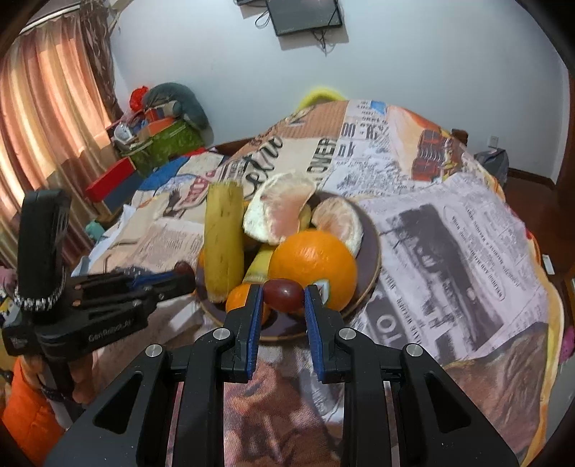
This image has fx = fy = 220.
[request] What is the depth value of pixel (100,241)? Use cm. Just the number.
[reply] 69.3
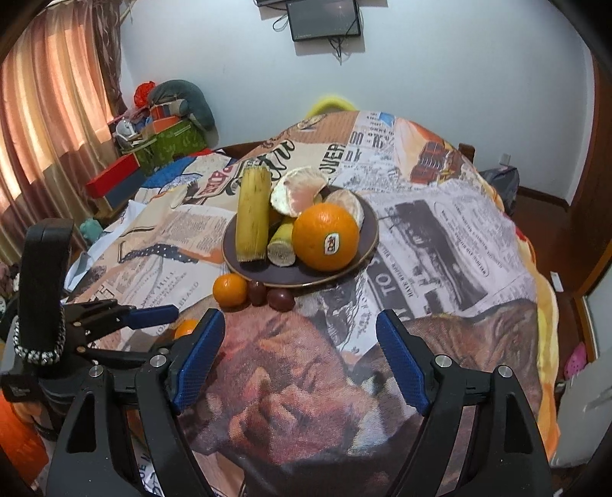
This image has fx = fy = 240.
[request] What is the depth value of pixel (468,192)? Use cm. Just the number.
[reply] 33.1
